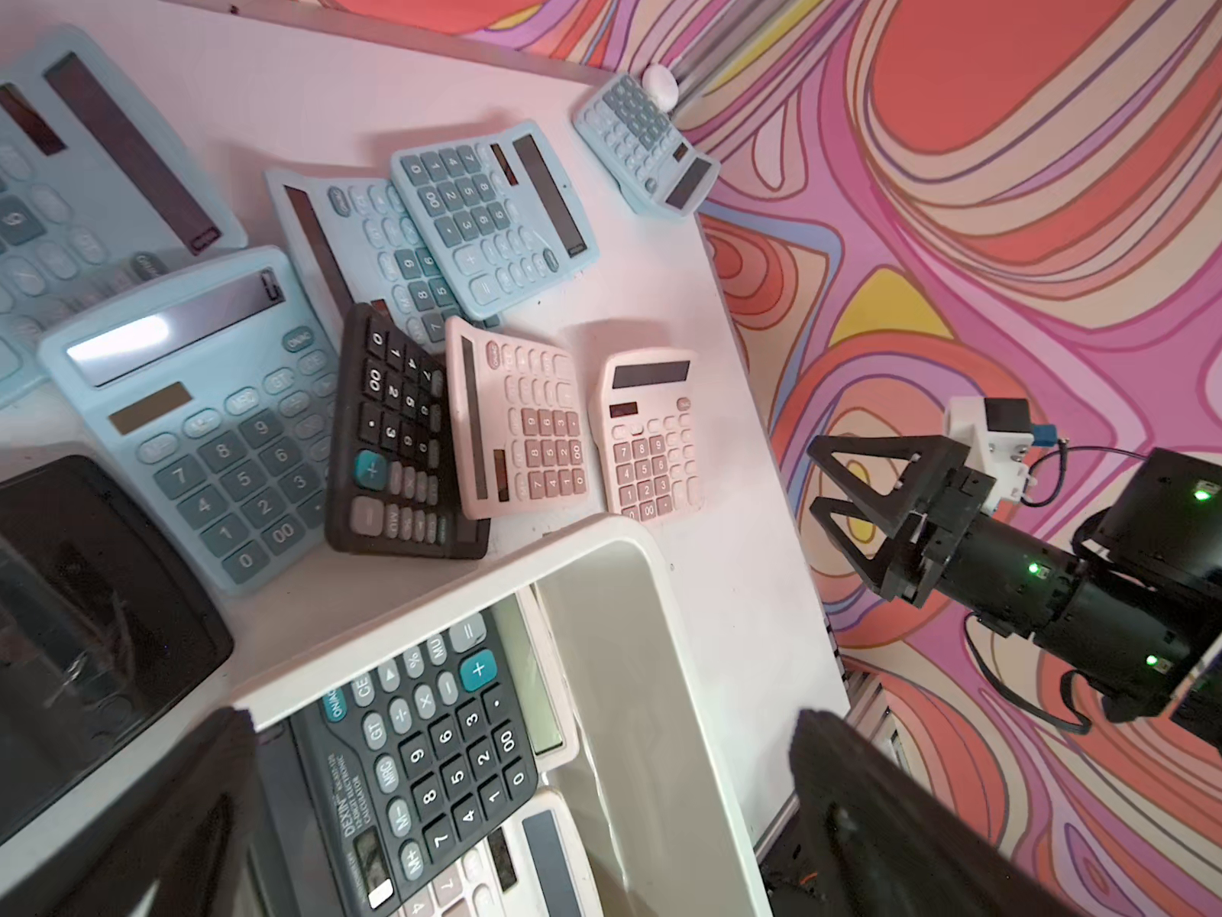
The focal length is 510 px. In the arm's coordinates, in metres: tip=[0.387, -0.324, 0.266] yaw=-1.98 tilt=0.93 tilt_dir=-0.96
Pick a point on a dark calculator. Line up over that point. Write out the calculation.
Dark calculator: at (402, 432)
Going straight down, the gripper lands at: (298, 653)
Offset right in the image ≈ 0.027 m
Offset up in the image ≈ 0.109 m
Image right, in the arm's axes = (cos(yaw), sin(yaw)) = (cos(-1.98), sin(-1.98)) = (-0.398, -0.917)
Image up, in the arm's axes = (-sin(yaw), cos(yaw)) = (0.917, -0.398)
Move = offset right * image right + offset up * image up = 0.027 * (-0.398, -0.917) + 0.109 * (0.917, -0.398) = (0.089, -0.068) m
Target = tip + move = (0.387, -0.324) + (0.089, -0.068) = (0.476, -0.392) m
Length of the move = sqrt(0.089^2 + (-0.068)^2) = 0.112 m
Lined up before the move (within 0.02 m)? 0.112 >= 0.02, so no
